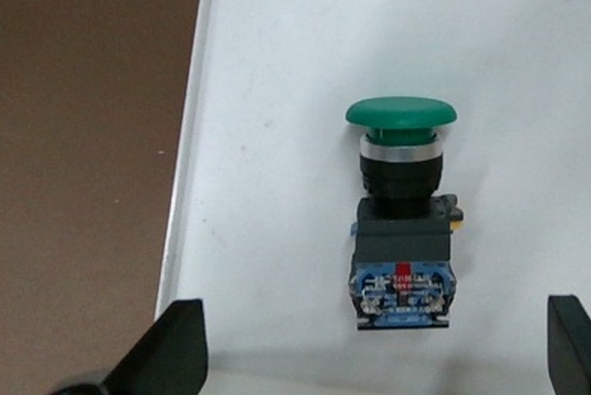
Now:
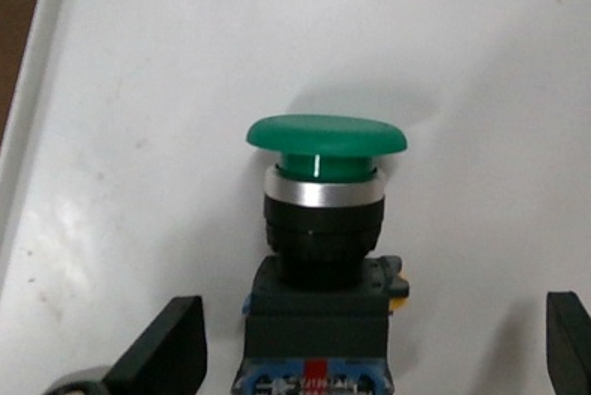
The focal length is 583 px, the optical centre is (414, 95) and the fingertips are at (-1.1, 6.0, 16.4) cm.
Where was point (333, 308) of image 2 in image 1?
[411, 229]
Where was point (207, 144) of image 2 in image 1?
[315, 119]
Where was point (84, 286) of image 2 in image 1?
[239, 222]
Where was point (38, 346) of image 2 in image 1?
[213, 262]
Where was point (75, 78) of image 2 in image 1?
[221, 82]
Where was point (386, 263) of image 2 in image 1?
[446, 199]
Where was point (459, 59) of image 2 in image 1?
[492, 47]
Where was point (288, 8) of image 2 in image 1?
[365, 19]
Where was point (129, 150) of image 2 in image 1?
[261, 129]
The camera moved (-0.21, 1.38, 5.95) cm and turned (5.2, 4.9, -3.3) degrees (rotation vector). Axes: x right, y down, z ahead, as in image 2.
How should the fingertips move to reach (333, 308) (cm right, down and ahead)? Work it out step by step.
Same point in image 1: (411, 229)
Lens distortion: small
With the camera's turn undone = (411, 229) rotated by (-5.2, -4.9, 3.3) degrees = (351, 285)
Parallax in y = 285 - 308 = -23 px
Pixels from centre = 285 - 95 = 190 px
Depth = (focal length * move down - pixels from centre * move ahead) / parallax = (583 * 1.38 - 190 * 5.95) / (-23) = (804.54 - 1130.5) / (-23) = -325.96 / (-23) = 14.2 cm
Right of the camera = (x - centre x) * depth / focal length = (333 - 414) * 14.2 / 583 = -2.0 cm
Down from the camera = (y - centre y) * depth / focal length = (308 - 95) * 14.2 / 583 = 5.2 cm
From the fingertips = (right, down, depth) - fingertips = (-2.0, 5.2, 14.2) - (-1.1, 6.0, 16.4) = (-0.9, -0.8, -2.2) cm
Between the fingers? maybe
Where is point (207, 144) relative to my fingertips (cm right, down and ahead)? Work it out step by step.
Same point in image 1: (315, 119)
Lens distortion: small
With the camera's turn undone = (315, 119) rotated by (-5.2, -4.9, 3.3) degrees = (259, 166)
Parallax in x = 259 - 207 = 52 px
Pixels from centre = 259 - 414 = -155 px
Depth = (focal length * move right - pixels from centre * move ahead) / parallax = (583 * (-0.21) - (-155) * 5.95) / 52 = (-122.43 - (-922.25)) / 52 = 799.82 / 52 = 15.4 cm
Right of the camera = (x - centre x) * depth / focal length = (207 - 414) * 15.4 / 583 = -5.5 cm
Down from the camera = (y - centre y) * depth / focal length = (144 - 95) * 15.4 / 583 = 1.3 cm
From the fingertips = (right, down, depth) - fingertips = (-5.5, 1.3, 15.4) - (-1.1, 6.0, 16.4) = (-4.4, -4.7, -1.0) cm
Between the fingers? no
